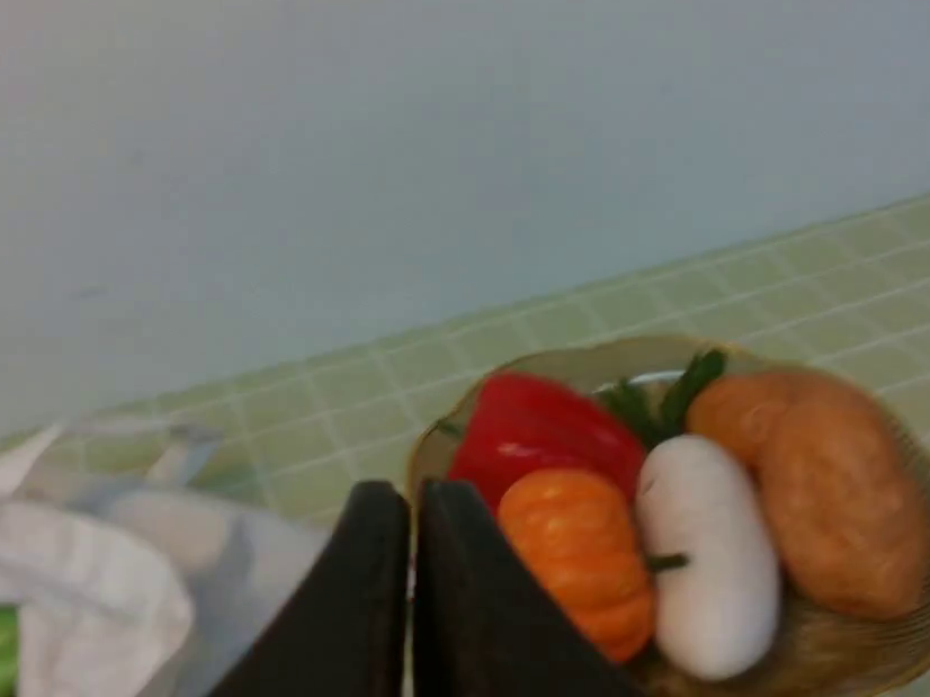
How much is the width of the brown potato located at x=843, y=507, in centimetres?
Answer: 6.1 centimetres
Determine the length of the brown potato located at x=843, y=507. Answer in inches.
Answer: 3.8 inches
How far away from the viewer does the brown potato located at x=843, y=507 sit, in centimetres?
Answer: 41.0 centimetres
